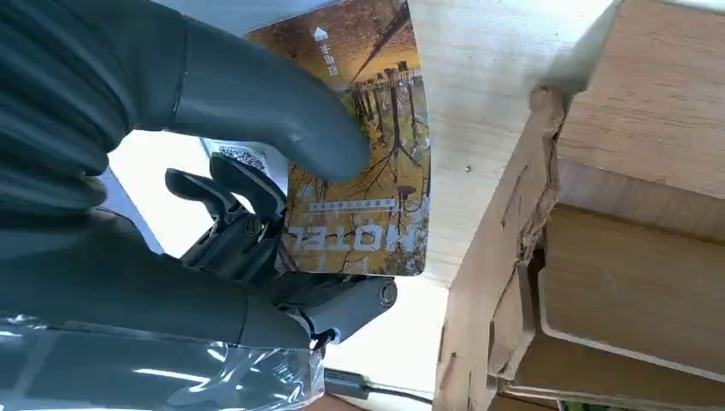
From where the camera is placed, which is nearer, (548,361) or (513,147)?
(548,361)

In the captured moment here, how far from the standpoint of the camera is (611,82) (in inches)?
4.64

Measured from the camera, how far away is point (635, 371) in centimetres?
11.8

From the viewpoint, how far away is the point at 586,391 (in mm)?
115

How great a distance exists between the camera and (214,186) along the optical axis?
15.7 cm

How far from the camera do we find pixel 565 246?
12.6cm

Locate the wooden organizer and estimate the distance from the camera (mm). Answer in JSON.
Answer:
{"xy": [615, 258], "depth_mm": 126}

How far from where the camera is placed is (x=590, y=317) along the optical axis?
0.11 meters

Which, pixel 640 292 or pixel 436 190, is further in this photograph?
pixel 436 190

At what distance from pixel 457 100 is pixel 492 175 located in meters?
0.04

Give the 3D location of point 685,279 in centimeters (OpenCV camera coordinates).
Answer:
(10.9, 2.4, 12.4)

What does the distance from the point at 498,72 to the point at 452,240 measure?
103 millimetres

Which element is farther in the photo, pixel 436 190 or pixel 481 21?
pixel 436 190

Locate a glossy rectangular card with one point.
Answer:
(377, 171)

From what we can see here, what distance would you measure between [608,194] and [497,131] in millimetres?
49

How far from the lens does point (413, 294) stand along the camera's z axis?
26.5 cm

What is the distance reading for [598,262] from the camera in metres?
0.12

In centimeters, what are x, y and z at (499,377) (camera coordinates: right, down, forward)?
(4.5, 5.6, 12.1)
